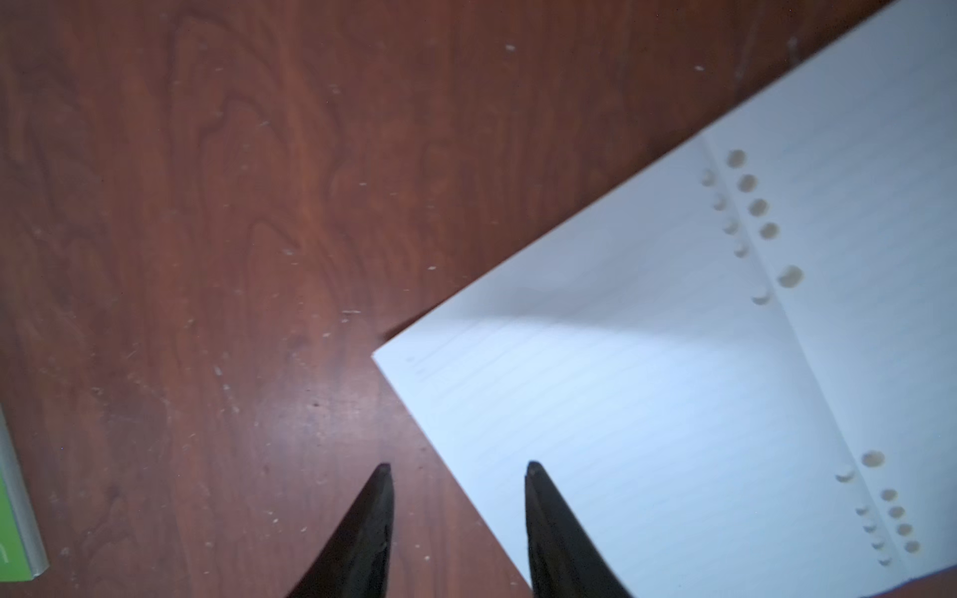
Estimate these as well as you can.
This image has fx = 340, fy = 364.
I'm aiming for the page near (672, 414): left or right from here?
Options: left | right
right
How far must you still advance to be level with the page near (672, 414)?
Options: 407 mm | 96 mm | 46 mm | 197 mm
46 mm
